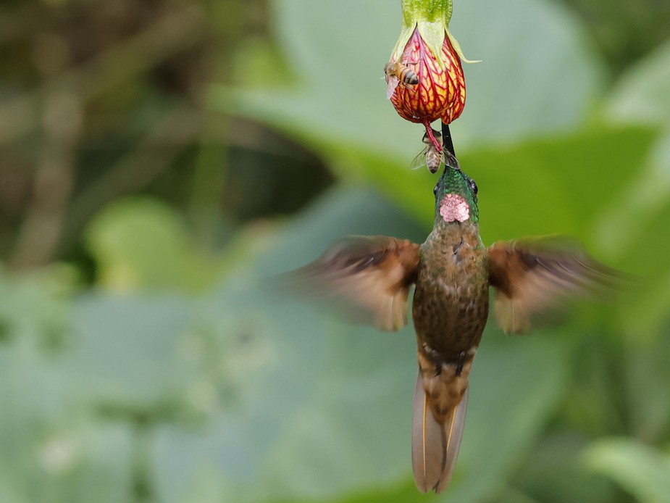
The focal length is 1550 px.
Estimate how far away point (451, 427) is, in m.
0.562
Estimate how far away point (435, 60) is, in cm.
48.3
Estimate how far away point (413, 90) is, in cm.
46.0
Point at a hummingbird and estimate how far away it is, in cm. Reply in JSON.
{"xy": [450, 304], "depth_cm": 53.0}
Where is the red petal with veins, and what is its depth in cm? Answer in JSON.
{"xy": [431, 83], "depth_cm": 47.1}
